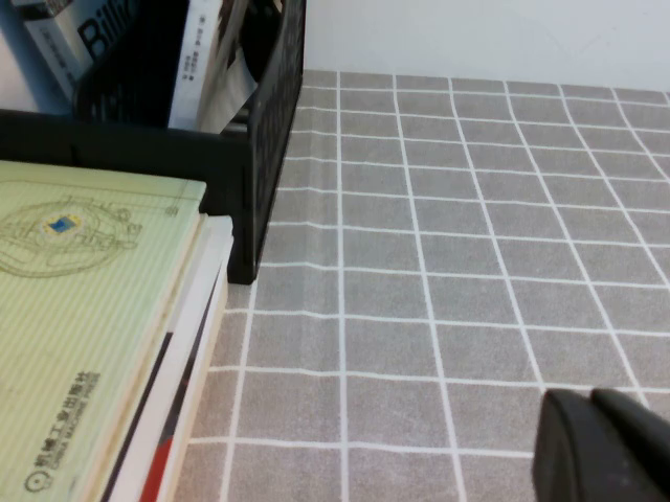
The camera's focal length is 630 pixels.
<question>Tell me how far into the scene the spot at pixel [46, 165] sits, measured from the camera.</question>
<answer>about 31 cm</answer>
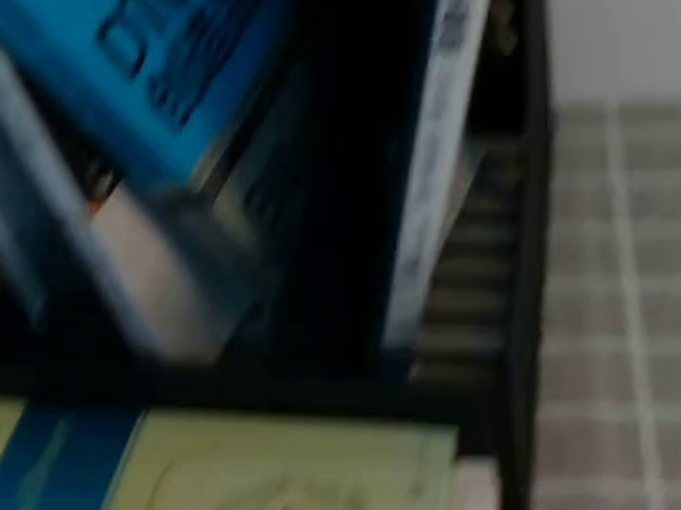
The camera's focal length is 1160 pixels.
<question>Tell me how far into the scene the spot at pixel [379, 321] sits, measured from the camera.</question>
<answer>about 43 cm</answer>
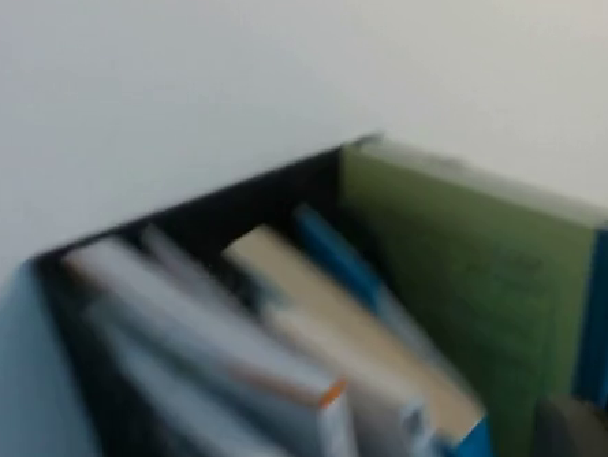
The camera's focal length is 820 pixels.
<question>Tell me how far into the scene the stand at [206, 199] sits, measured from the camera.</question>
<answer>about 49 cm</answer>
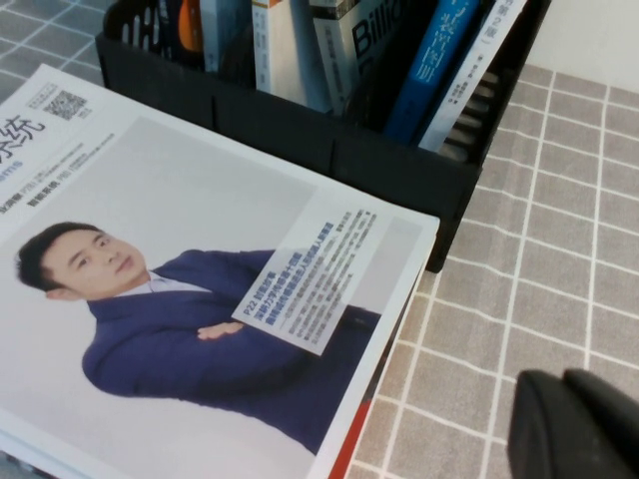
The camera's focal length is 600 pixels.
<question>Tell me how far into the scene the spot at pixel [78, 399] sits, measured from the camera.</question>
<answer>about 28 cm</answer>
